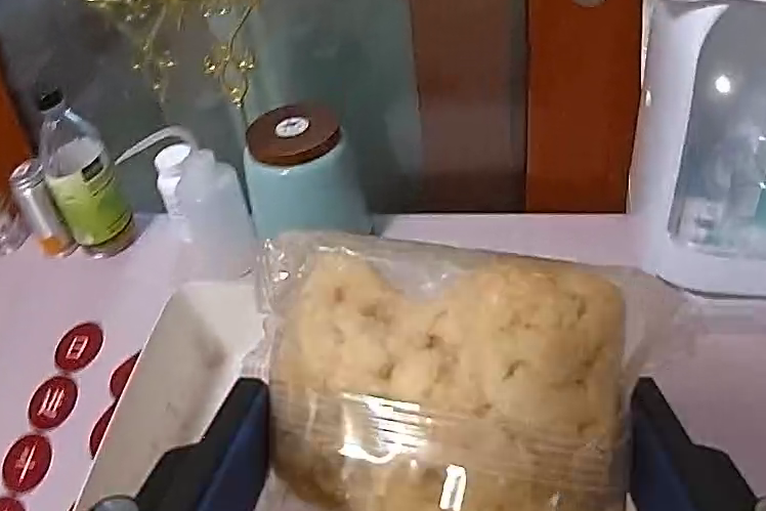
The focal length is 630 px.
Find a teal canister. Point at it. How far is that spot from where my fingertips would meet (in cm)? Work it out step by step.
Where the fingertips would meet: at (449, 394), depth ≈ 12.9 cm
Teal canister: at (297, 158), depth ≈ 51.8 cm
Ahead = object depth − fingertip depth = 51.8 − 12.9 = 38.9 cm
Right of the fingertips ≈ -12.5 cm
Down from the fingertips ≈ -9.1 cm
Distance = √(ahead² + right² + down²) = √(38.9² + (-12.5)² + (-9.1)²) = 41.9 cm
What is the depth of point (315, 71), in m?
0.601
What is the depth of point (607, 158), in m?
0.618
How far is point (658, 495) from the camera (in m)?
0.087
